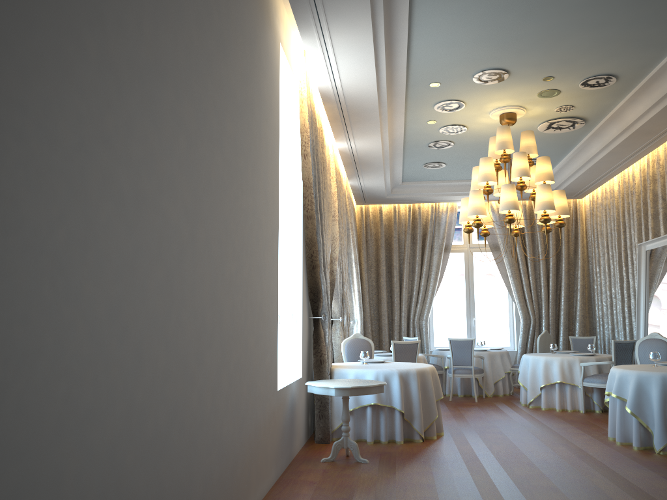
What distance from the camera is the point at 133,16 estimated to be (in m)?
2.41

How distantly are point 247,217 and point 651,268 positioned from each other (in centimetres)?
735

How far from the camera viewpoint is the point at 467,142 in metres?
9.50

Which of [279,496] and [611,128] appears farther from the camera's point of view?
[611,128]

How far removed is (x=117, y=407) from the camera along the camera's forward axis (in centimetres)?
220

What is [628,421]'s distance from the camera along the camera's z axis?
256 inches

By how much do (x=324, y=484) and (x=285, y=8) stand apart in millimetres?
4589

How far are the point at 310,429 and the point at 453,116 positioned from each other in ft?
15.6

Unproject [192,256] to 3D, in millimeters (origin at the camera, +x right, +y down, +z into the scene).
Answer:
(-744, 33, 3049)

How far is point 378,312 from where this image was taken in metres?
13.0

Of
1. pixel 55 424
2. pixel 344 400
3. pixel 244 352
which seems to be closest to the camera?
pixel 55 424

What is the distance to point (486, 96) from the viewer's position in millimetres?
7606

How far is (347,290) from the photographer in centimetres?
983

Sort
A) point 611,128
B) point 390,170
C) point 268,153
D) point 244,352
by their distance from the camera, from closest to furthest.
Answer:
point 244,352 → point 268,153 → point 611,128 → point 390,170

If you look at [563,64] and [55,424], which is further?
[563,64]

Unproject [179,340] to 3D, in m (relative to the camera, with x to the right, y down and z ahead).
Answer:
(-0.76, 0.44, 2.84)

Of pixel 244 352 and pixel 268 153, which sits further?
pixel 268 153

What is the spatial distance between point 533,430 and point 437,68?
4654 millimetres

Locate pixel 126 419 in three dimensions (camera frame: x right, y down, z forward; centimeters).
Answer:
(-81, 67, 227)

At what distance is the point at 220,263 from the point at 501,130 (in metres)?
5.48

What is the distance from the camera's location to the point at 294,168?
269 inches

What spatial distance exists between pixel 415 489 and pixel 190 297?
2839mm

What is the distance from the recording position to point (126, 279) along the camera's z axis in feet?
7.53
